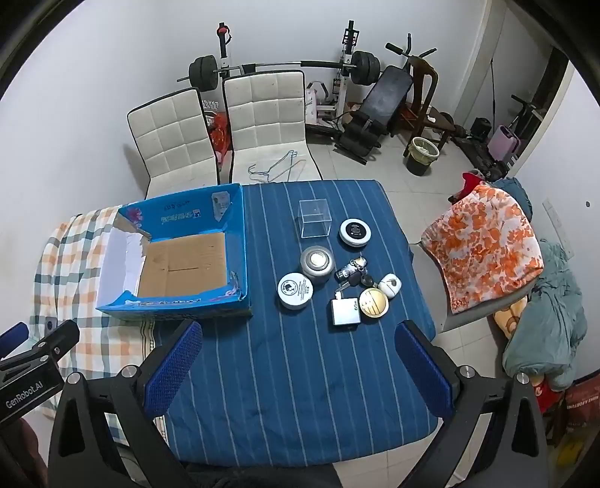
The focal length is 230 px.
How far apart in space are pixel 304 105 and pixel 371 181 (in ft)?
2.262

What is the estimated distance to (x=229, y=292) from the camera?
42.3 cm

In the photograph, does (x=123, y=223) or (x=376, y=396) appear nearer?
(x=376, y=396)

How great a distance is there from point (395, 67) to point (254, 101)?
1.400 metres

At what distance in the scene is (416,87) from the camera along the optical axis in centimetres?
135.9

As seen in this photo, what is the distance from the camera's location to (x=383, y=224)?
574 millimetres

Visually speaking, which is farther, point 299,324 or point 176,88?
point 176,88

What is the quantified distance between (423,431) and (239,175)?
1190 mm

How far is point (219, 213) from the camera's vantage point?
0.510 m

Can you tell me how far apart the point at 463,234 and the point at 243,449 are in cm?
92.7

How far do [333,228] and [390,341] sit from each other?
297mm

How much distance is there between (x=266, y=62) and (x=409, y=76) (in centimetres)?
125.3

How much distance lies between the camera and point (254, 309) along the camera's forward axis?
0.466 metres

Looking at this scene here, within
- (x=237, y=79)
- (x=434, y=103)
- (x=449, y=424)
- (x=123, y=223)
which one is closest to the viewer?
(x=449, y=424)

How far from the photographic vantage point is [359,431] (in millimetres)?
348

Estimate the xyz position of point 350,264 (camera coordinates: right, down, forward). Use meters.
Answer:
(0.116, 0.023, 0.510)

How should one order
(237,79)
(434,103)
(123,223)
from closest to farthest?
1. (123,223)
2. (237,79)
3. (434,103)

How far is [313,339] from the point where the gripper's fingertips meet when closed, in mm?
340

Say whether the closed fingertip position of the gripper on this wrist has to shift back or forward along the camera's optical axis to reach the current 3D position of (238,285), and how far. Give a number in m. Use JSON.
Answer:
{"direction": "forward", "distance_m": 0.283}

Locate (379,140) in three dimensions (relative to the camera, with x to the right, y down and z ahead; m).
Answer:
(0.790, -1.115, 1.969)

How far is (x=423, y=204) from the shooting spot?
1.601 m

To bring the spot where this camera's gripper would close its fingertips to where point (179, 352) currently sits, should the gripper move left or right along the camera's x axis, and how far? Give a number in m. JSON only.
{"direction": "left", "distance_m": 0.057}

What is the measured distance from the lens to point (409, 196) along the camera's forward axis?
1.630 metres

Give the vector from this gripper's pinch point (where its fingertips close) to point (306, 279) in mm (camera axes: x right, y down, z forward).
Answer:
(14, 14, 334)

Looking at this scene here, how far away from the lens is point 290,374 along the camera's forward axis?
1.335ft

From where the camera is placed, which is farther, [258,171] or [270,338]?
[258,171]

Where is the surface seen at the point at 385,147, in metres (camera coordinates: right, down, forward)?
(0.822, -1.013, 1.916)
